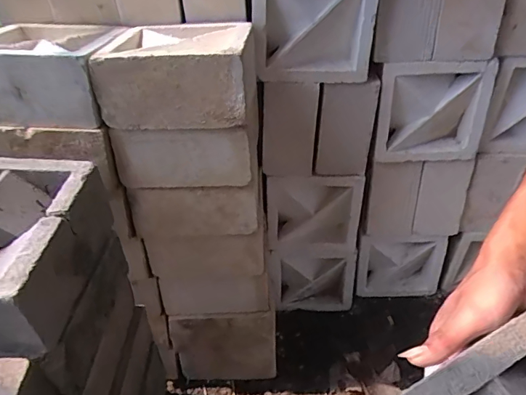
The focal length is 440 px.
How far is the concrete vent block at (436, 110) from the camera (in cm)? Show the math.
Opposite edges: (379, 108), (488, 108)
Actual span ≈ 20.9 cm
Span in the image = 488 - 379 = 109 px
Distance from the camera = focal length × actual span / span in the image = 440 × 20.9 / 109 = 84.4 cm
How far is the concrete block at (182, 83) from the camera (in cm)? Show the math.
Opposite edges: (91, 81), (256, 75)
Actual span ≈ 24.4 cm
Span in the image = √((256 - 91)² + (81 - 75)²) = 165 px
Distance from the camera = focal length × actual span / span in the image = 440 × 24.4 / 165 = 65.1 cm
